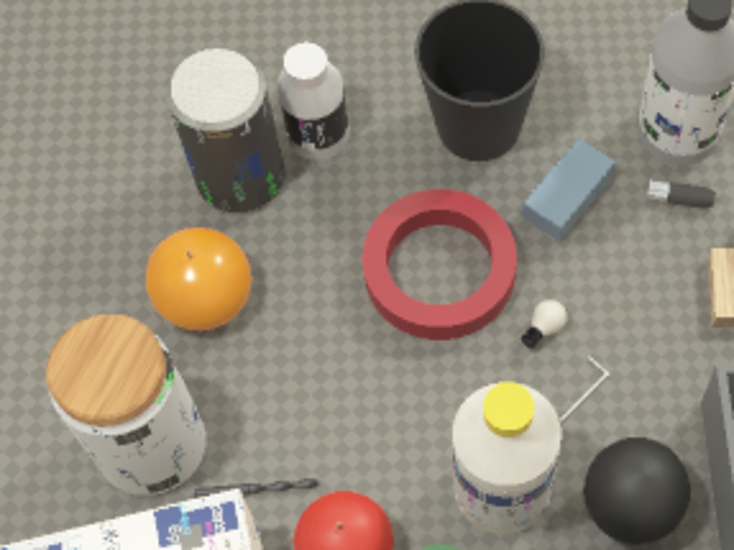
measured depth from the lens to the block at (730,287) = 101.0cm
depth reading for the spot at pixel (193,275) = 98.7cm
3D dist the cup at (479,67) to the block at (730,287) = 25.2cm
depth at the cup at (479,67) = 108.8cm
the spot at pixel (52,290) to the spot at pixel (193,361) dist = 11.7cm
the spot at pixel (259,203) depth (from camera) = 106.9cm
